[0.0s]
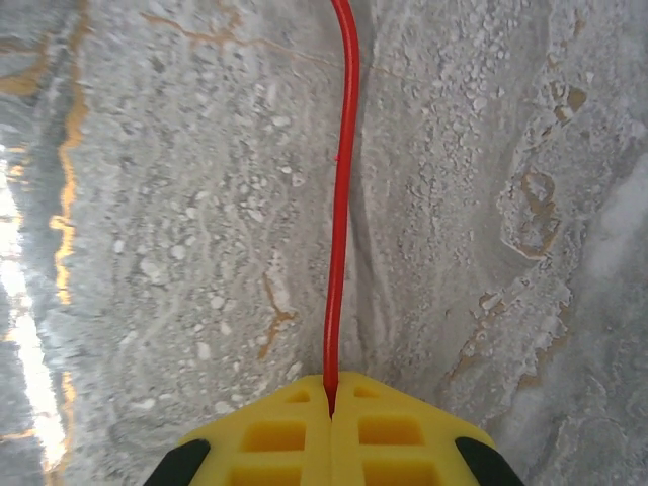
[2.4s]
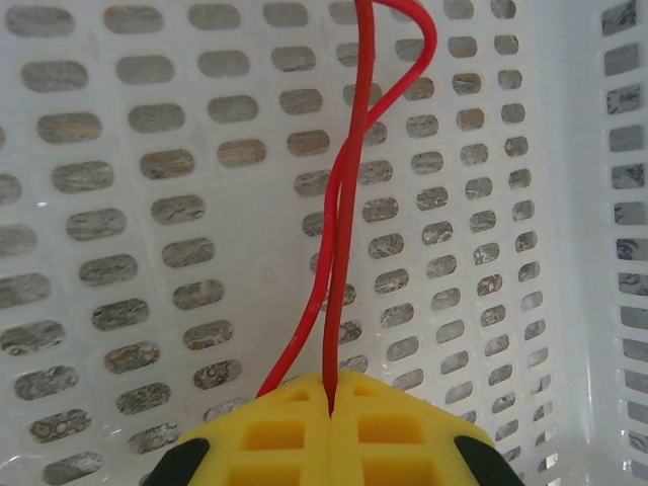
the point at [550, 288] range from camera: 123 millimetres
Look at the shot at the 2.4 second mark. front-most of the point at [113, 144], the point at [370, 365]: the point at [113, 144]
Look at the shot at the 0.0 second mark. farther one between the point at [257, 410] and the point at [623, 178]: the point at [623, 178]
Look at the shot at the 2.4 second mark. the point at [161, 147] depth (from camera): 81 millimetres
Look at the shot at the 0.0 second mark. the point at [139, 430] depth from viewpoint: 96 millimetres
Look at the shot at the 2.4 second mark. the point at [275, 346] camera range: 93 millimetres
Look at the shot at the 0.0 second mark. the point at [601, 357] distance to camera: 106 millimetres
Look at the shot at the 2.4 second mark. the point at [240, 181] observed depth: 87 millimetres
